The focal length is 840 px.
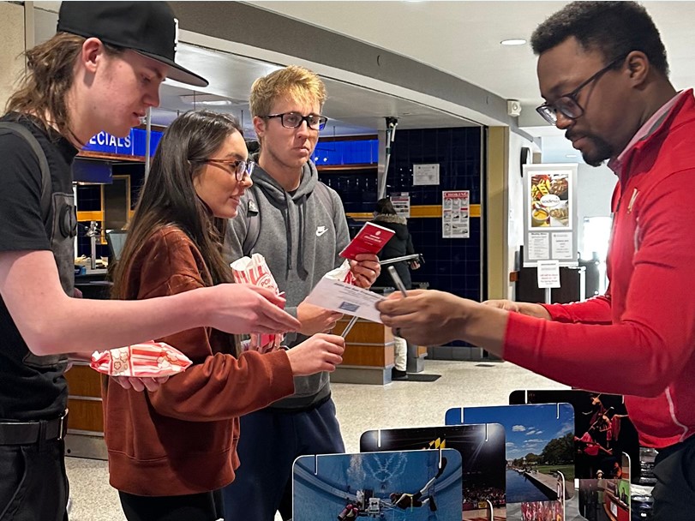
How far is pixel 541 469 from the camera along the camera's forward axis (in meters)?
2.33

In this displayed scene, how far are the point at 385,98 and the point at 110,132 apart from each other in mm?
7726

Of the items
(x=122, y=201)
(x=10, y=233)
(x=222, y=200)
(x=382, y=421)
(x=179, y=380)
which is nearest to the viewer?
(x=10, y=233)

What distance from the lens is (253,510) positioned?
2490 millimetres

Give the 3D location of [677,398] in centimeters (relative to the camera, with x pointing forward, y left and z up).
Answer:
(157, -62, -26)

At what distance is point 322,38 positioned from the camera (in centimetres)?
698

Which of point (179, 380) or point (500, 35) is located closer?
point (179, 380)

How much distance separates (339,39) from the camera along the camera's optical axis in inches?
285

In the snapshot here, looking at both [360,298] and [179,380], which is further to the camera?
[179,380]

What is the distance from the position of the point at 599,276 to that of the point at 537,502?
1262 centimetres

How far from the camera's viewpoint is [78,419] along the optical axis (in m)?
5.99

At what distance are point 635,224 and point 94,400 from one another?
16.4 ft

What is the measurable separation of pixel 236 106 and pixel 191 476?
953cm

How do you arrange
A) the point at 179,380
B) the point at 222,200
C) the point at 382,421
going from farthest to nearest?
the point at 382,421
the point at 222,200
the point at 179,380

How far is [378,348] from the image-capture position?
896 cm

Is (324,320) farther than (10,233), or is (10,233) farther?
(324,320)

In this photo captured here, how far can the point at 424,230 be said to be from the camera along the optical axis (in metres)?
11.7

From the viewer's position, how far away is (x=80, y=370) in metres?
5.93

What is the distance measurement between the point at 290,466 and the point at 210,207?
839mm

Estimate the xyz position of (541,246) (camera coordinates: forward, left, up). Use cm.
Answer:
(1028, -238, 17)

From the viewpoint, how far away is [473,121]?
11008 millimetres

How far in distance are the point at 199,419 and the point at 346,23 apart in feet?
17.4

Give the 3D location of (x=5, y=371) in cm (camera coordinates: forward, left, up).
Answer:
(158, 65, -21)
